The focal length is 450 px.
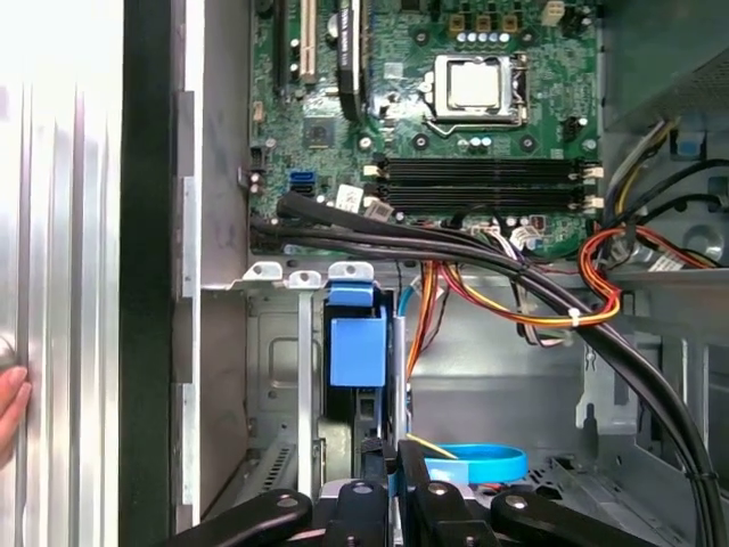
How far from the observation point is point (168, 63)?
159mm

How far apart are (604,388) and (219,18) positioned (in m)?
0.308

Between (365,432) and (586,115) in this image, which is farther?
(586,115)

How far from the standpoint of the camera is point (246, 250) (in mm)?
317

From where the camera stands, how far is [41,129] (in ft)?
1.100

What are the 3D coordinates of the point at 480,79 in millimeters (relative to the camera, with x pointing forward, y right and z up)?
(310, 80, 138)

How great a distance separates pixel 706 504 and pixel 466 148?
236 mm

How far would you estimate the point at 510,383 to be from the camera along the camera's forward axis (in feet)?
1.074

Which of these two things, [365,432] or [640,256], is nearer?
[365,432]

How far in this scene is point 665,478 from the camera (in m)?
0.242

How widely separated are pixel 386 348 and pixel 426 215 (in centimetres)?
15.1

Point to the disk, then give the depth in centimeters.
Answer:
(355, 340), 17.3 centimeters

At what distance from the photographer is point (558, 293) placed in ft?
0.796

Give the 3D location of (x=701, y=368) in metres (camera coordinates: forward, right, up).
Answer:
(0.215, 0.163, -0.043)

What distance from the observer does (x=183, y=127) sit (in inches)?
6.42

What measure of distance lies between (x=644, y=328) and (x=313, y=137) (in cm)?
24.2

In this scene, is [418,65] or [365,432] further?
[418,65]

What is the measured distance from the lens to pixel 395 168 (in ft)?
1.009
